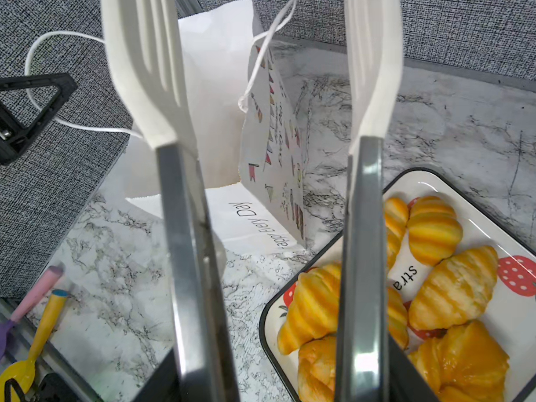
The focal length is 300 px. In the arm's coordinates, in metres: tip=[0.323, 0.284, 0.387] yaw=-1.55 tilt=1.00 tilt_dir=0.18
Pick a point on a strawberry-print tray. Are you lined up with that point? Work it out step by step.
Strawberry-print tray: pixel (534, 318)
Where the gripper would land if lowered straight down: (352, 336)
Offset right in the image ≈ 0.226 m
Offset up in the image ≈ 0.014 m
Image right, in the arm's axes = (cos(yaw), sin(yaw)) = (cos(-1.55), sin(-1.55)) = (0.021, -1.000)
Image up, in the arm's axes = (-sin(yaw), cos(yaw)) = (1.000, 0.021)
Move = offset right × image right + offset up × image up = 0.226 × (0.021, -1.000) + 0.014 × (1.000, 0.021) = (0.019, -0.226) m
Goal = tip + move = (0.323, 0.284) + (0.019, -0.226) = (0.342, 0.058) m
Length of the move = √(0.019² + (-0.226)²) = 0.227 m
Lined up (within 0.02 m)? 0.227 ≥ 0.02, so no
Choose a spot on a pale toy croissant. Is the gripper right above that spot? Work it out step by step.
Pale toy croissant: pixel (455, 292)
Where the gripper would land if lowered straight down: (352, 336)
Offset right in the image ≈ 0.133 m
Offset up in the image ≈ 0.041 m
Image right, in the arm's axes = (cos(yaw), sin(yaw)) = (cos(-1.55), sin(-1.55)) = (0.021, -1.000)
Image up, in the arm's axes = (-sin(yaw), cos(yaw)) = (1.000, 0.021)
Move = offset right × image right + offset up × image up = 0.133 × (0.021, -1.000) + 0.041 × (1.000, 0.021) = (0.044, -0.132) m
Goal = tip + move = (0.323, 0.284) + (0.044, -0.132) = (0.367, 0.152) m
Length of the move = √(0.044² + (-0.132)²) = 0.139 m
Lined up (within 0.02 m)? 0.139 ≥ 0.02, so no
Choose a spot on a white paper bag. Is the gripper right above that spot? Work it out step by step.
White paper bag: pixel (249, 144)
Where the gripper would land if lowered straight down: (352, 336)
Offset right in the image ≈ -0.059 m
Offset up in the image ≈ 0.140 m
Image right, in the arm's axes = (cos(yaw), sin(yaw)) = (cos(-1.55), sin(-1.55)) = (0.021, -1.000)
Image up, in the arm's axes = (-sin(yaw), cos(yaw)) = (1.000, 0.021)
Move = offset right × image right + offset up × image up = -0.059 × (0.021, -1.000) + 0.140 × (1.000, 0.021) = (0.139, 0.062) m
Goal = tip + move = (0.323, 0.284) + (0.139, 0.062) = (0.462, 0.346) m
Length of the move = √(0.139² + 0.062²) = 0.152 m
Lined up (within 0.02 m)? 0.152 ≥ 0.02, so no
